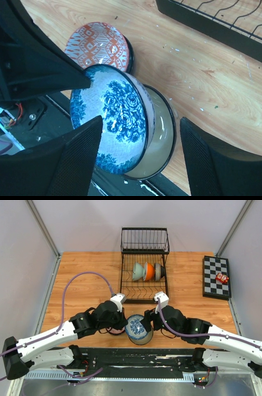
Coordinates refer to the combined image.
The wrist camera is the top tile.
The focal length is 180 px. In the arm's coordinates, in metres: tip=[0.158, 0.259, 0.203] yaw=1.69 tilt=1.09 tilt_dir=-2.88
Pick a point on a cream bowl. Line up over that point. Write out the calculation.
Cream bowl: pixel (162, 131)
Where the gripper would land: (144, 121)
Gap right in the image ≈ 0.002 m
Gap up in the image ≈ -0.007 m
Image right, in the arm's axes = (cos(yaw), sin(yaw)) = (cos(1.69), sin(1.69)) = (-0.119, 0.993)
Image up, in the arm's axes = (-sin(yaw), cos(yaw)) = (-0.993, -0.119)
Move = gap right × image right + gap up × image up = 0.002 × (-0.119, 0.993) + (-0.007) × (-0.993, -0.119) = (0.007, 0.003) m
Target = tip + move = (0.158, 0.259) + (0.007, 0.003) = (0.165, 0.262) m
Distance to move = √(0.007² + 0.003²) = 0.008 m
Lined up before moving (within 0.02 m)? 0.008 < 0.02, so yes
